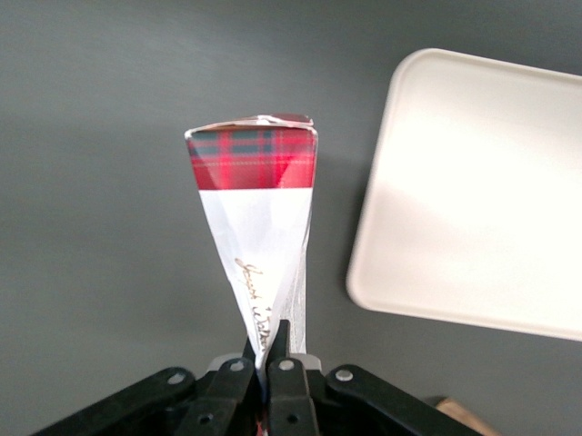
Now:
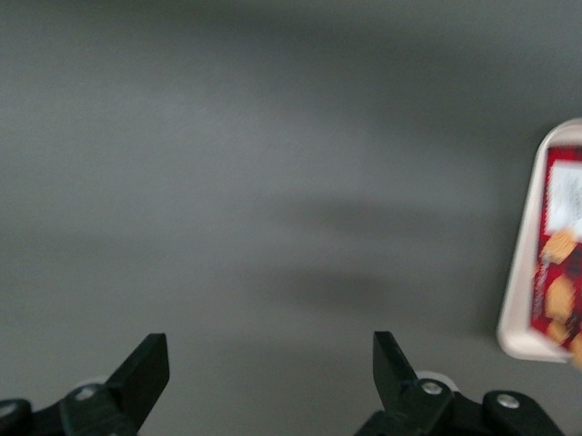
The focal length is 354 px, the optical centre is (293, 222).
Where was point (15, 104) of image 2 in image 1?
out of view
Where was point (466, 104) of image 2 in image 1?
[314, 18]
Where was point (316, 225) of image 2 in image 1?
[143, 147]
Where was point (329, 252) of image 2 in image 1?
[159, 179]
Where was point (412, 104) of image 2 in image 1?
[251, 13]
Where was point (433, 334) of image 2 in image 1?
hidden
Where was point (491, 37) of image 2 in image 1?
out of view
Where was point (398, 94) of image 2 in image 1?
out of view
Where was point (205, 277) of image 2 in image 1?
[21, 196]
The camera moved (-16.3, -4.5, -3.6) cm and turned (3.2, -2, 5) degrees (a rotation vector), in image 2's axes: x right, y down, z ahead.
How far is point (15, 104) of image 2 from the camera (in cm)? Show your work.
Same point in image 1: out of view, so can't triangulate
Estimated depth ≈ 35.9 cm
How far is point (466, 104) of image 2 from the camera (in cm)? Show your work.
Same point in image 1: (314, 18)
Lens distortion: small
With the camera's turn undone = (314, 18) rotated by (-3.2, 2, -5) degrees = (309, 42)
Parallax in x = 309 - 466 = -157 px
Pixels from centre = 309 - 293 = 16 px
Depth = (focal length · move right - pixels from centre · move ahead) / parallax = (354 · (-16.3) - 16 · (-3.6)) / (-157) = (-5770.2 - (-57.6)) / (-157) = -5712.6 / (-157) = 36.4 cm
